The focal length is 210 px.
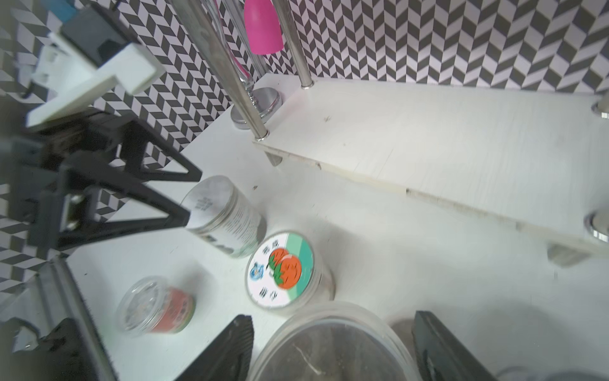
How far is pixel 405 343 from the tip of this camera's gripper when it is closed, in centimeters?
18.6

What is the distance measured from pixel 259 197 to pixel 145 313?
0.715ft

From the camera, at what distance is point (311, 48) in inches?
22.72

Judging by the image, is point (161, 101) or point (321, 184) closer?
point (321, 184)

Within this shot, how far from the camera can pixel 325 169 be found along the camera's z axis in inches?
12.61

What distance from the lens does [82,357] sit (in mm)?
311

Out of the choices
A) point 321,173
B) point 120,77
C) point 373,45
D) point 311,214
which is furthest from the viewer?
point 373,45

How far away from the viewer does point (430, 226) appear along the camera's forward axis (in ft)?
0.958

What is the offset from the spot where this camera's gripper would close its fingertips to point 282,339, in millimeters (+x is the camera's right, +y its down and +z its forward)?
(-19, 9, 2)

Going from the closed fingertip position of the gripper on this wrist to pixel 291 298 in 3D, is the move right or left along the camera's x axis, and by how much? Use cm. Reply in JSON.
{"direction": "left", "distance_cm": 2.9}

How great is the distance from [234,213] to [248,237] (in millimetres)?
46

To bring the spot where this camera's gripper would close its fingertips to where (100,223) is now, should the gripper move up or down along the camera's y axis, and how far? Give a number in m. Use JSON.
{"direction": "up", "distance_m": 0.035}

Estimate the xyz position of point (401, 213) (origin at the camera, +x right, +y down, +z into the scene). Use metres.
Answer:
(0.118, 0.019, 0.313)

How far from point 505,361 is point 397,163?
220 millimetres

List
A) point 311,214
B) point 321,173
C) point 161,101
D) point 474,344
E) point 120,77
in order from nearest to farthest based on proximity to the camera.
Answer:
point 120,77 < point 474,344 < point 311,214 < point 321,173 < point 161,101

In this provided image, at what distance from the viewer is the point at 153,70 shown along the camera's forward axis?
15.7 centimetres

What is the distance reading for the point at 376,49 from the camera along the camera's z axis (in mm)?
487

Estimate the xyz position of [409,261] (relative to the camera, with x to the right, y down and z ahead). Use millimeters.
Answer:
(113, 74, 275)

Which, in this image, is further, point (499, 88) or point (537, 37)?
point (499, 88)

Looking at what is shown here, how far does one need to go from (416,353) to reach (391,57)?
1.805ft

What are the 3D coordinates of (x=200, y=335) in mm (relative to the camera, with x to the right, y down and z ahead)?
(-166, 174, 290)

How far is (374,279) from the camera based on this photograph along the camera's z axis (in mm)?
274

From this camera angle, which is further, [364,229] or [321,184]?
[321,184]

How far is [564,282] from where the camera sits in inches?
8.85

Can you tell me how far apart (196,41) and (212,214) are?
0.720ft

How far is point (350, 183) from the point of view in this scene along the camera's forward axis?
0.367m

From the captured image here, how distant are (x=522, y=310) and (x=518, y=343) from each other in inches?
1.26
